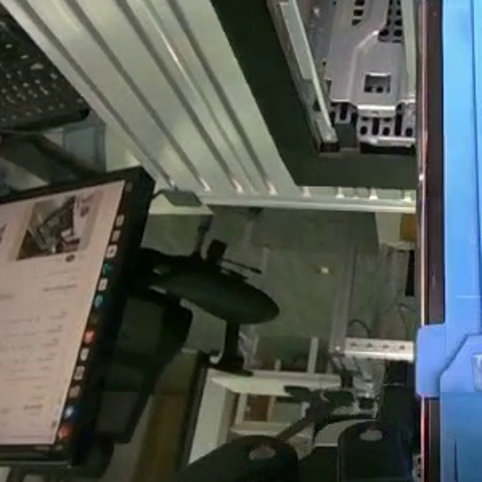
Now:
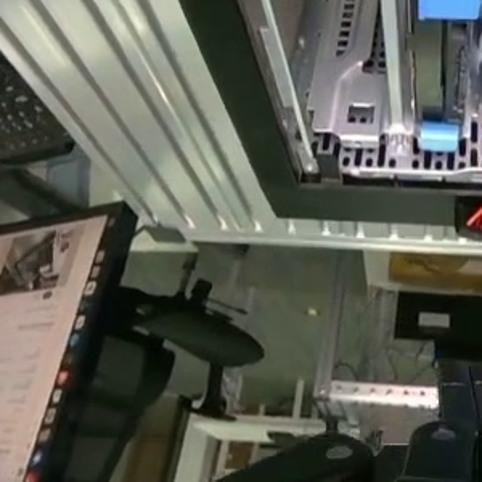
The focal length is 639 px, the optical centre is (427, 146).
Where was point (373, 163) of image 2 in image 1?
[390, 132]
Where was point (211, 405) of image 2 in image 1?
[228, 361]
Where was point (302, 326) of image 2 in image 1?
[316, 285]
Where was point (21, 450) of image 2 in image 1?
[53, 405]
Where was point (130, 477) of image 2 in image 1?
[153, 429]
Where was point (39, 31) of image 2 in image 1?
[53, 0]
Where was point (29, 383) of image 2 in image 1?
[57, 342]
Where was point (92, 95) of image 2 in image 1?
[107, 63]
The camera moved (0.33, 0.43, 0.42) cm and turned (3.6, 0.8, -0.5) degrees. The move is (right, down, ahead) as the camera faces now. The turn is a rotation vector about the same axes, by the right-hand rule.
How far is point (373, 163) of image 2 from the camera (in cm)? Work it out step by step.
In image 1: (390, 132)
Lens distortion: small
Corrected for the turn = (390, 132) rotated by (-3.6, -0.8, 0.5) degrees = (381, 172)
Parallax in y = 172 - 163 = 9 px, too small to triangulate
Depth by eye: about 29.4 cm
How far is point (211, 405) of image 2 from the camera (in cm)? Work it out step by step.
In image 1: (228, 361)
Lens distortion: small
Corrected for the turn = (228, 361) rotated by (-3.6, -0.8, 0.5) degrees = (211, 406)
Parallax in y = 406 - 405 = 1 px, too small to triangulate
Depth by eye: about 293.6 cm
